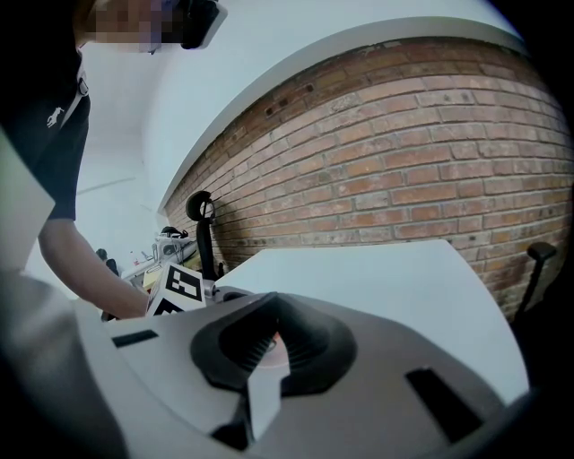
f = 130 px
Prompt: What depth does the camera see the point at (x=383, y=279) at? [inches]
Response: Approx. 10.7 in

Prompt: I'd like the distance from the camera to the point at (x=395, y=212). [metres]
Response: Approx. 0.364 m

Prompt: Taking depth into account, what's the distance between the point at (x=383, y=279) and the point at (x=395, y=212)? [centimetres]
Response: Approx. 22.6 cm

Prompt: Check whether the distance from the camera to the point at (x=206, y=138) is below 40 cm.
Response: No

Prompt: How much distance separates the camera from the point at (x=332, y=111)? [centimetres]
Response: Approx. 35.6 cm

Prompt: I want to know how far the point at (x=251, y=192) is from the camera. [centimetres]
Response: Approx. 64.2 cm

